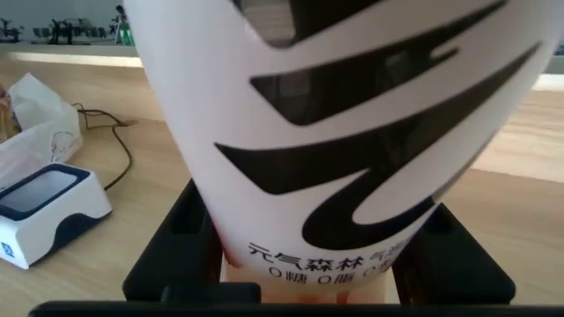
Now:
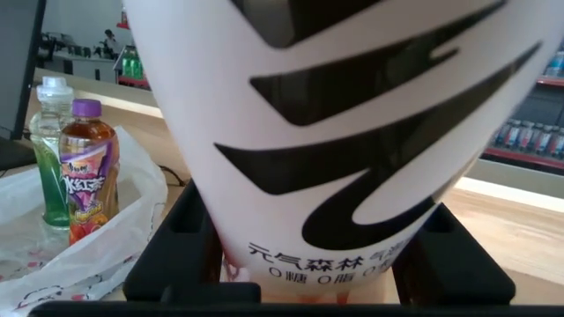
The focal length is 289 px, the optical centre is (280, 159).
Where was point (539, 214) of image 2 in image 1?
hidden
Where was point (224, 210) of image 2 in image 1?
on the gripper
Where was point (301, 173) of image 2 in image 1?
on the gripper
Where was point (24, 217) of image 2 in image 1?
out of view
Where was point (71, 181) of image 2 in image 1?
out of view
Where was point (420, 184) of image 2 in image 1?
on the gripper
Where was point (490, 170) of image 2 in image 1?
hidden
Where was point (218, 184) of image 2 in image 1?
on the gripper
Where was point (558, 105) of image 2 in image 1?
out of view
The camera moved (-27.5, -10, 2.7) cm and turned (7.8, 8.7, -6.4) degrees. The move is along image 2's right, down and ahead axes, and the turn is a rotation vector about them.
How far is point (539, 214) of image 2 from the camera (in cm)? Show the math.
Same point in image 1: hidden, so can't triangulate
Depth by eye ≈ 45.3 cm
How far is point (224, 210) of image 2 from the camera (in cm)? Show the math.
Same point in image 1: it moves with the camera, so can't triangulate
Depth by eye ≈ 6.5 cm
